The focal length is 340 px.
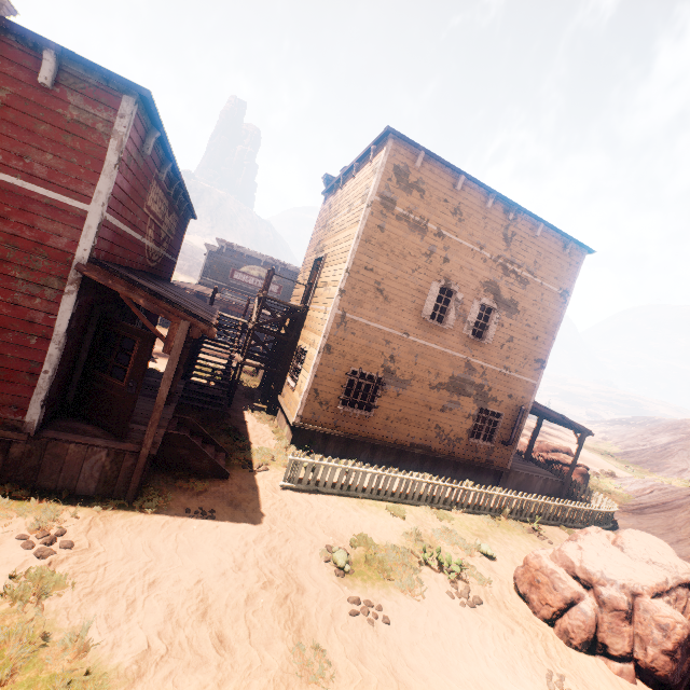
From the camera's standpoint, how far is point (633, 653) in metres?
6.49

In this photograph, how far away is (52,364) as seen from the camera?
594 cm

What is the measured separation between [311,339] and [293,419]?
3024 millimetres

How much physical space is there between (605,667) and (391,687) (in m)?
4.80

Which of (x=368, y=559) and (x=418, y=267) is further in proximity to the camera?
(x=418, y=267)

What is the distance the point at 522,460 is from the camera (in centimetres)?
1827

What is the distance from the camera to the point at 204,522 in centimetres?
670

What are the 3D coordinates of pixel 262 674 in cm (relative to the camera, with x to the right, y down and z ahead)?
(-103, 412, 432)

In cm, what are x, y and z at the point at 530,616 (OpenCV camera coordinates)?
(393, 573, 729)

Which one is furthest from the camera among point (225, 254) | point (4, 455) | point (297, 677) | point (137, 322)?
point (225, 254)

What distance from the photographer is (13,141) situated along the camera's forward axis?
5375 millimetres

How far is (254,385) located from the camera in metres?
19.2

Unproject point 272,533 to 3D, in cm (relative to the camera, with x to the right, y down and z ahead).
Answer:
(-150, 387, 709)

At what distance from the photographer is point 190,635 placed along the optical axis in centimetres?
449

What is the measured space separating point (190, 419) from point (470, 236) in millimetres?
11361

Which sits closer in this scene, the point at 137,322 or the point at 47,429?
the point at 47,429

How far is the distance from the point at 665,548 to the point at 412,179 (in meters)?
12.3

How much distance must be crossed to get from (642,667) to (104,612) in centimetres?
913

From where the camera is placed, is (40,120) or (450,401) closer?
(40,120)

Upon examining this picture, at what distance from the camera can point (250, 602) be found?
17.4 ft

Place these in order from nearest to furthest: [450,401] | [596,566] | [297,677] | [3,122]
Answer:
1. [297,677]
2. [3,122]
3. [596,566]
4. [450,401]

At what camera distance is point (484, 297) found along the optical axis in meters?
13.6

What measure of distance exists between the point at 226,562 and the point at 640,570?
27.5 ft
